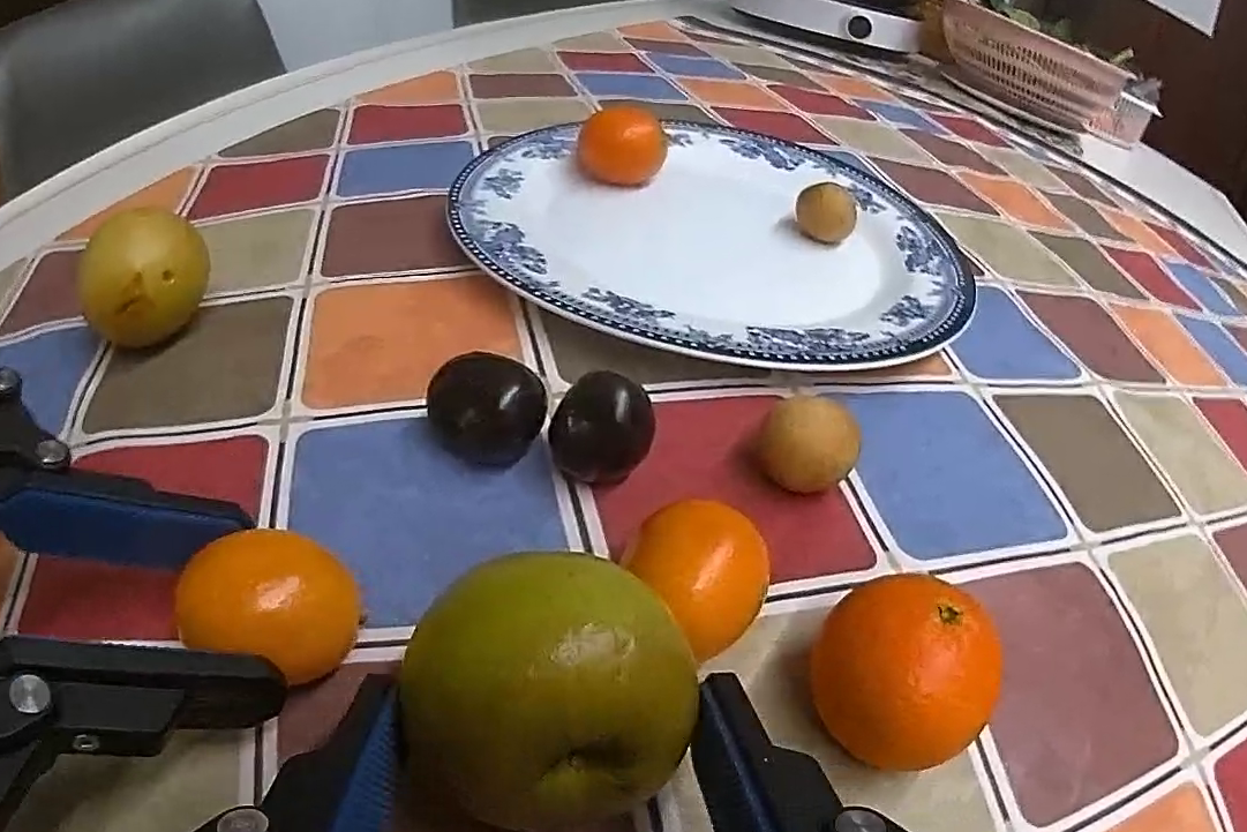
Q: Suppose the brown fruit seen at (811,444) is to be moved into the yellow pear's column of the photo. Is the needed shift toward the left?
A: Yes
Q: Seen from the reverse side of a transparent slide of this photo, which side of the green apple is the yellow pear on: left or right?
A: Right
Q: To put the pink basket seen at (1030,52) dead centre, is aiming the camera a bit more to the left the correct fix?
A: No
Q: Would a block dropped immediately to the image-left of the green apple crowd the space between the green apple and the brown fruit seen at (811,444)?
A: No
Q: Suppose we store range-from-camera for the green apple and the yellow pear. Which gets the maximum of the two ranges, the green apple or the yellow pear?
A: The yellow pear
